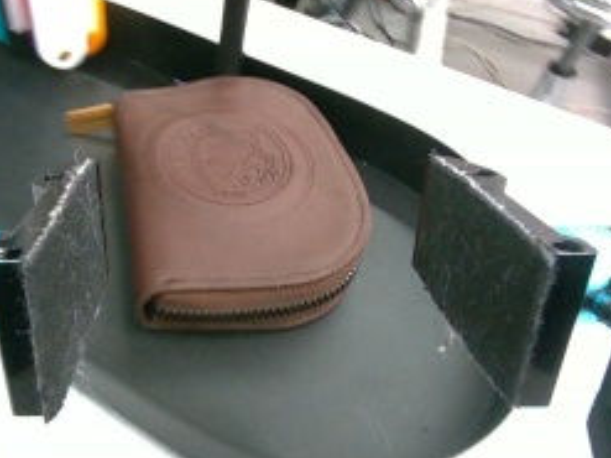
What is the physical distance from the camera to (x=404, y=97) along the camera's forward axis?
0.995 feet

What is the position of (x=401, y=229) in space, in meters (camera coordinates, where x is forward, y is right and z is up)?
(0.230, 0.038, 0.000)

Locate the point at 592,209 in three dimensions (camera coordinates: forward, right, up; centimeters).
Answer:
(26.7, 12.8, 0.9)

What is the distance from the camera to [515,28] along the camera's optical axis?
1.776 m

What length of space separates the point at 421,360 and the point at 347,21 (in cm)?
154.7

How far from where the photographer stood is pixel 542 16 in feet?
6.135

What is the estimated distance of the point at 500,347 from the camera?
0.297 ft

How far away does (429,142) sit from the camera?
0.743ft

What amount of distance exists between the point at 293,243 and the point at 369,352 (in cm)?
4.7

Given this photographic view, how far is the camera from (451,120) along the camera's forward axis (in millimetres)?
294

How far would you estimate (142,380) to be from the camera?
16.3 cm

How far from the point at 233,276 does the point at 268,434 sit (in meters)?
0.048

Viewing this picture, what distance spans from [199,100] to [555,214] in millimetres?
165

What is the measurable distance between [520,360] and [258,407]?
0.099m

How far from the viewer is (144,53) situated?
253mm

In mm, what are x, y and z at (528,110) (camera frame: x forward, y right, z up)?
(315, 119, 65)

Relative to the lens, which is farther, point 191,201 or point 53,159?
point 53,159

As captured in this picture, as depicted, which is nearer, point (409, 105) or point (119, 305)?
point (119, 305)

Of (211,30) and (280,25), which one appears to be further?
(280,25)

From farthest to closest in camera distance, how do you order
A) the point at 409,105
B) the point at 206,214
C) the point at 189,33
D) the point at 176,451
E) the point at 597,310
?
the point at 409,105
the point at 189,33
the point at 206,214
the point at 176,451
the point at 597,310

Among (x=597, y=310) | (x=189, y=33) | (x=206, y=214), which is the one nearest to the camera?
(x=597, y=310)

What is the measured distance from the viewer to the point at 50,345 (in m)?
0.079

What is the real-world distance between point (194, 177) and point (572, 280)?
0.132 metres
